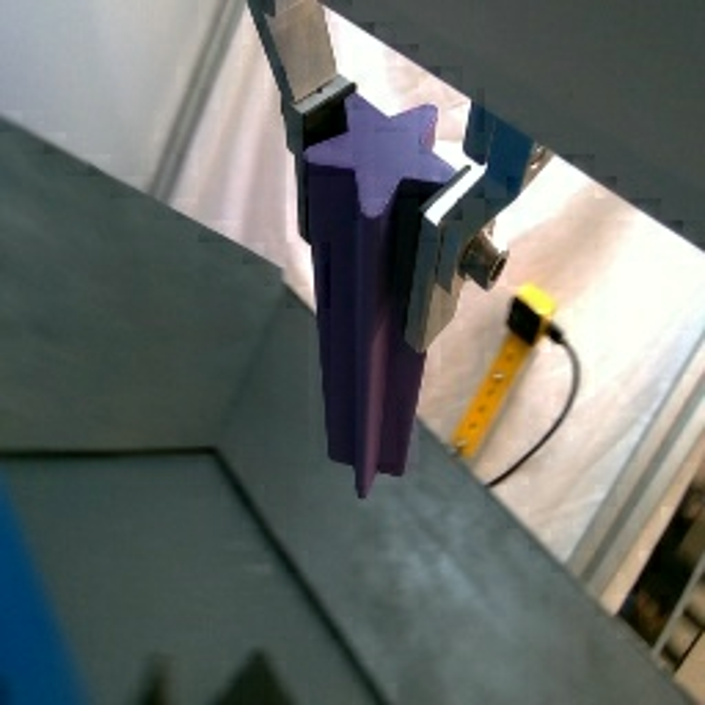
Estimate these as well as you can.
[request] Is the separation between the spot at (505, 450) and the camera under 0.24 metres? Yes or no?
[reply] No
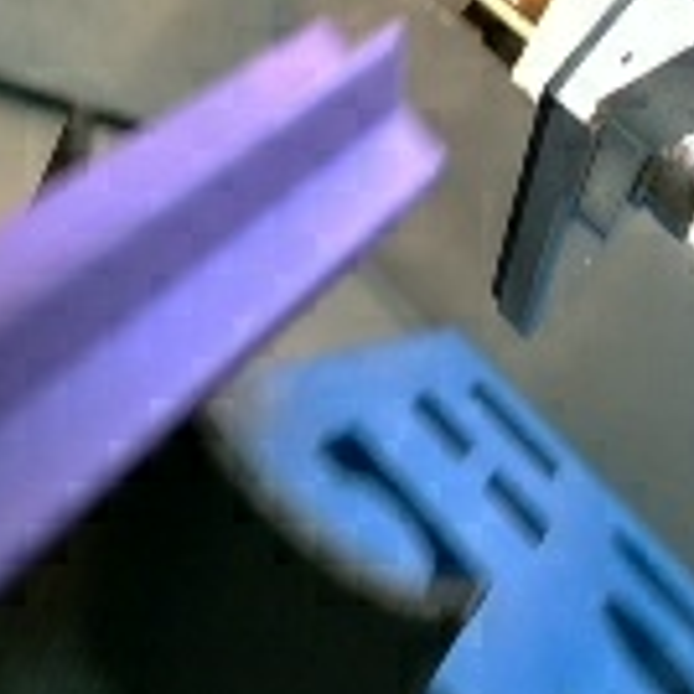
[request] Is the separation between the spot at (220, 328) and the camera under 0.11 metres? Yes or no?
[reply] No
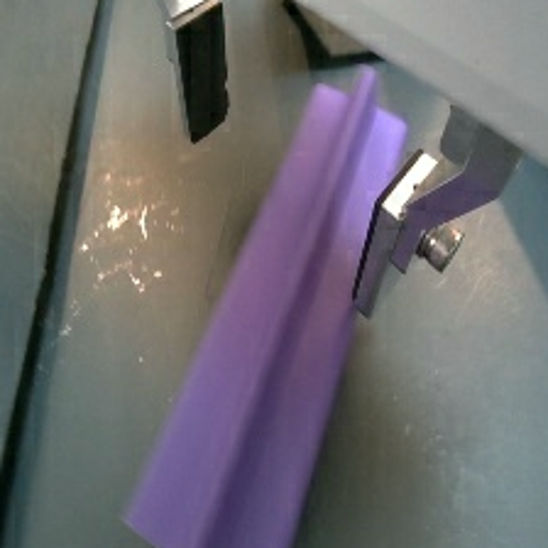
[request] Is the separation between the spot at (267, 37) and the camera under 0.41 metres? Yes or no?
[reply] Yes
